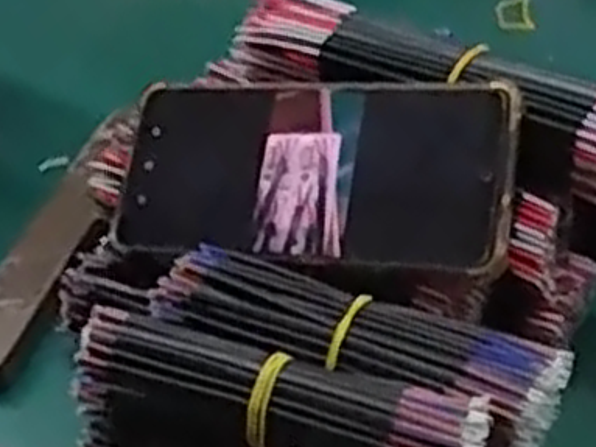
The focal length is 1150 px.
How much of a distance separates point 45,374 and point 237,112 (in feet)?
0.443

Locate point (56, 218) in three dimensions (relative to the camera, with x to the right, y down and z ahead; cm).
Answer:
(-11.2, -0.2, 53.5)

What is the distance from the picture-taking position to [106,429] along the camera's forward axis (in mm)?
416

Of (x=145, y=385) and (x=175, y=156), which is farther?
(x=175, y=156)

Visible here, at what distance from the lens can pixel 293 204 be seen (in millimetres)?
452

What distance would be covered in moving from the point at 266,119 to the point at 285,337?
10.3cm

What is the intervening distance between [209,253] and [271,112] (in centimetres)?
6.8

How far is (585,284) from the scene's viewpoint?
471 mm

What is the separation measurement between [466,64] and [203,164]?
116 millimetres

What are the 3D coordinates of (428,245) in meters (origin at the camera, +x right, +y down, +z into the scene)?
(0.049, 0.008, 0.426)

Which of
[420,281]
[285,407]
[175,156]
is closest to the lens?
[285,407]

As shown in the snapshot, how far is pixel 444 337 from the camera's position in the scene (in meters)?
0.413

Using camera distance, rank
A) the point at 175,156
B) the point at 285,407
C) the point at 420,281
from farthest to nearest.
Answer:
the point at 175,156 → the point at 420,281 → the point at 285,407

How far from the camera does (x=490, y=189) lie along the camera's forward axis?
0.423 meters

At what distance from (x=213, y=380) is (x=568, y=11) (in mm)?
440

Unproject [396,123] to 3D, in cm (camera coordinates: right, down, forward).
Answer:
(3.8, -3.9, 44.5)

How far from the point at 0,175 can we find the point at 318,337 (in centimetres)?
28.3

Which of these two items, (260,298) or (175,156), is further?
(175,156)

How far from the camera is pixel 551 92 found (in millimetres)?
438

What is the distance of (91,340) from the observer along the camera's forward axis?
407 millimetres

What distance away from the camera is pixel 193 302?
16.90 inches

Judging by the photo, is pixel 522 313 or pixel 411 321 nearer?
pixel 411 321

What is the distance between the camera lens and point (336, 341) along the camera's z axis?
0.413 m
